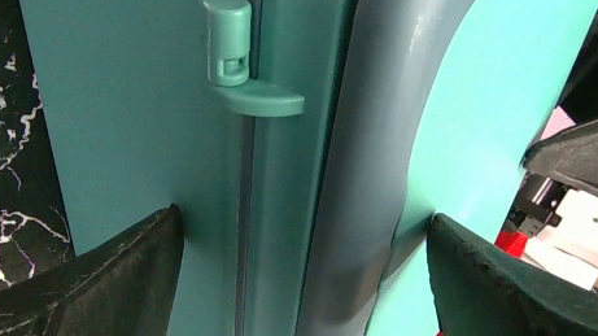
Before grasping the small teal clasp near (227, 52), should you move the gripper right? nope
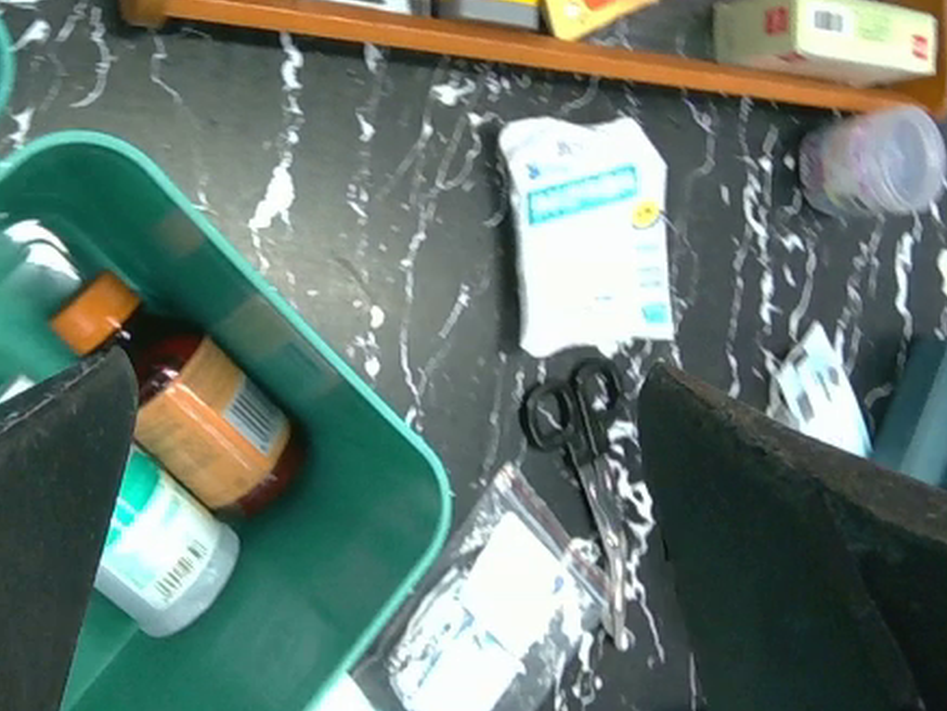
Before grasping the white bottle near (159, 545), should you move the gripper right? nope
